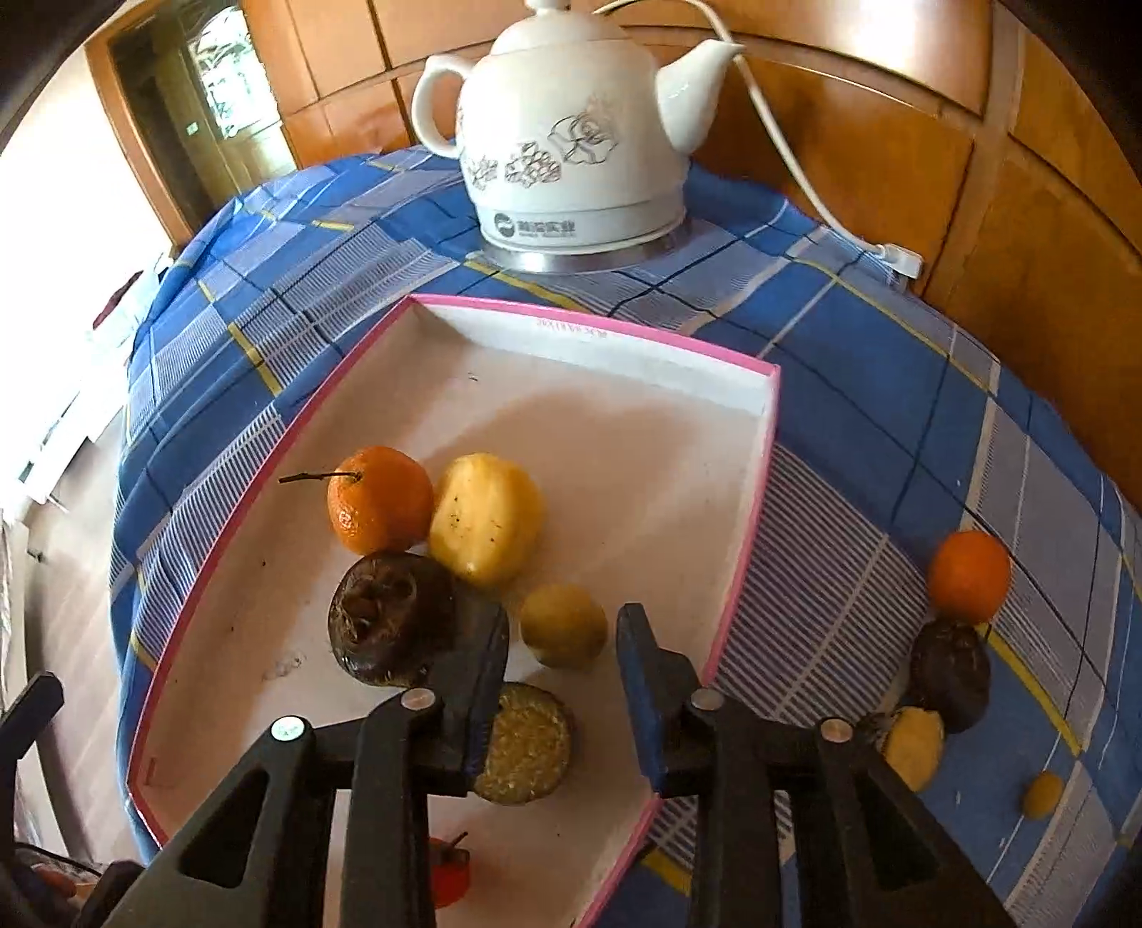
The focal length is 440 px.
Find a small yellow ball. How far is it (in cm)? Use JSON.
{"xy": [564, 625], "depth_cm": 12.5}
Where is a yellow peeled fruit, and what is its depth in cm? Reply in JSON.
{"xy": [486, 519], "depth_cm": 13.8}
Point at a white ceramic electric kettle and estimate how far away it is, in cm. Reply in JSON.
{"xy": [571, 136], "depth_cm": 17.3}
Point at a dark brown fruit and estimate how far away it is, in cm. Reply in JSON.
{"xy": [390, 618], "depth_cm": 12.5}
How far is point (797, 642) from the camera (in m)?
0.136
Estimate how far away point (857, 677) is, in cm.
12.6
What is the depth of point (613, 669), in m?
0.136
